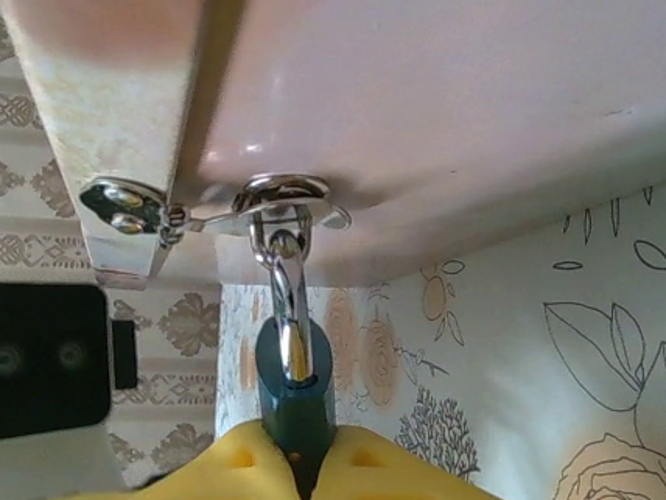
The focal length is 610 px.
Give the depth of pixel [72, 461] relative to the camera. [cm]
17.0 cm
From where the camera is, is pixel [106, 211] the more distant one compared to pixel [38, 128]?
no
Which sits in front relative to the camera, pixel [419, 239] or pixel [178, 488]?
pixel [178, 488]
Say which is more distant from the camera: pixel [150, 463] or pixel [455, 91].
pixel [150, 463]
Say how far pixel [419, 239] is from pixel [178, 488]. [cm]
6.5 cm
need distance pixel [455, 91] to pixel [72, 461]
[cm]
16.1 cm
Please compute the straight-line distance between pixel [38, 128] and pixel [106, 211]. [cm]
60.1 cm
